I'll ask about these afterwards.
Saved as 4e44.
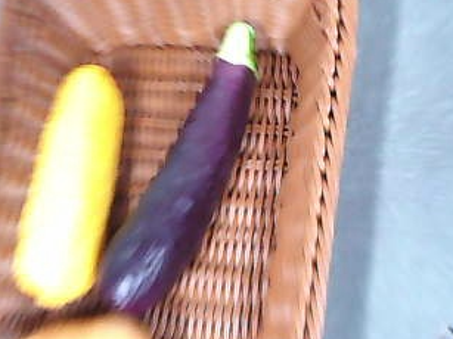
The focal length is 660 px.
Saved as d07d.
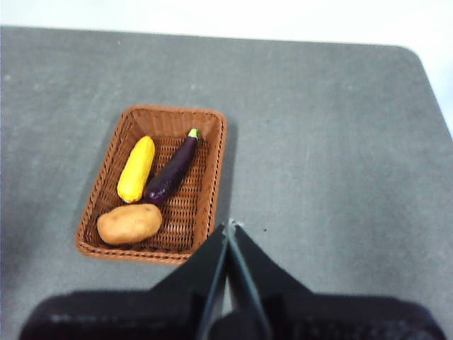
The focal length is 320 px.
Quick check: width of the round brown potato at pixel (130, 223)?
58 mm.
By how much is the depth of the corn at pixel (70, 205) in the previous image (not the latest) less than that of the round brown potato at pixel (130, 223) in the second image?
111 mm.
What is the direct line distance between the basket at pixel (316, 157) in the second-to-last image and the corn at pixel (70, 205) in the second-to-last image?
129 mm.
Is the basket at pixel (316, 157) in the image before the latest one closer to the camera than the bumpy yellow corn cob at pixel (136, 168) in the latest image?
Yes.
